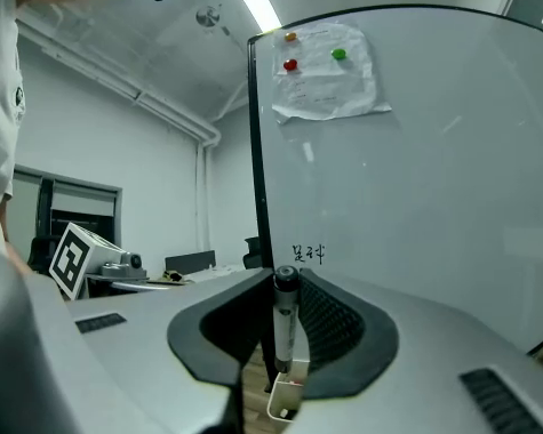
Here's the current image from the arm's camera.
**How far does the camera sit from the spot at pixel (x=358, y=115)? Answer in a sentence.**
The camera sees the spot at pixel (x=358, y=115) at a depth of 9.1in.

**Measure the straight-line distance from the spot at pixel (x=401, y=56) to the spot at pixel (x=358, y=115). Answer in a sentence.**
The straight-line distance between the spot at pixel (x=401, y=56) and the spot at pixel (x=358, y=115) is 7.1in.

**the depth at the spot at pixel (x=439, y=189)? Answer in a sentence.**
In camera coordinates, the spot at pixel (x=439, y=189) has a depth of 7.3in.

**What is the distance between the camera and the spot at pixel (x=199, y=67)? Answer in a sentence.**
The camera sees the spot at pixel (x=199, y=67) at a depth of 75.1in.

**What depth would a depth sensor at the camera report for the spot at pixel (x=401, y=56)? Answer in a sentence.**
The distance between the camera and the spot at pixel (x=401, y=56) comes out to 7.4in.

**depth check: the spot at pixel (x=344, y=135) vs the spot at pixel (x=206, y=222), which is farther
Answer in a sentence.**
From the camera's viewpoint, the farther of the spot at pixel (x=344, y=135) and the spot at pixel (x=206, y=222) is the spot at pixel (x=206, y=222).

**If I'm looking through this camera, how far away is the spot at pixel (x=398, y=55)? Answer in a sentence.**
Along the camera's viewing axis, the spot at pixel (x=398, y=55) is 7.5in out.

**What's the distance between the spot at pixel (x=344, y=135) and the spot at pixel (x=199, y=67)? Answer in a sentence.**
Measured in 3D, the distance from the spot at pixel (x=344, y=135) to the spot at pixel (x=199, y=67) is 113.8in.

